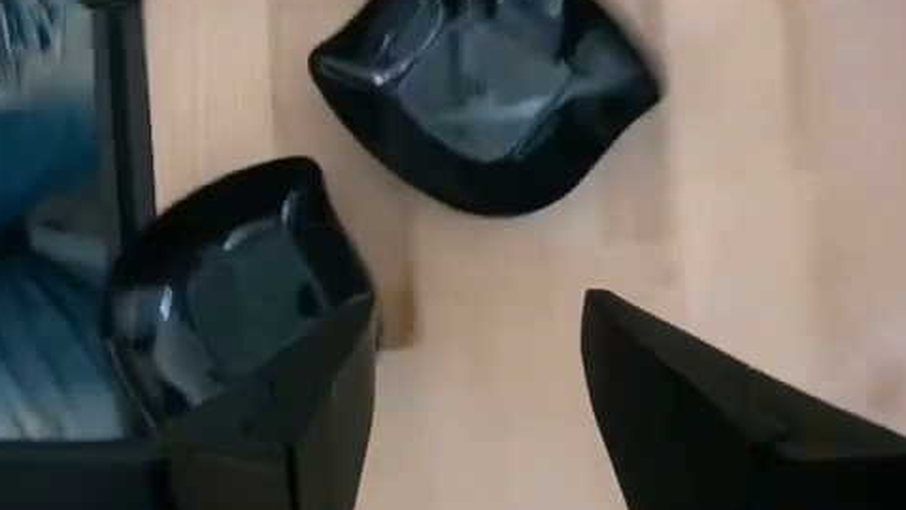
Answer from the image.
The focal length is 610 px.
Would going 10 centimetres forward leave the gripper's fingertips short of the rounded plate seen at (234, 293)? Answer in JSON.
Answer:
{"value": false}
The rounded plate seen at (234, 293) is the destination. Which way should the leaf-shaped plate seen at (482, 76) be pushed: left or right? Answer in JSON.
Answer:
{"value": "left"}
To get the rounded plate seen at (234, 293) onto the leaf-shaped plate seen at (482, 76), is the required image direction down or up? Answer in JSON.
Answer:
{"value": "up"}
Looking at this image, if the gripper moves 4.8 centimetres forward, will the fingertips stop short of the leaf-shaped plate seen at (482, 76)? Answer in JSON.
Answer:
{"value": true}
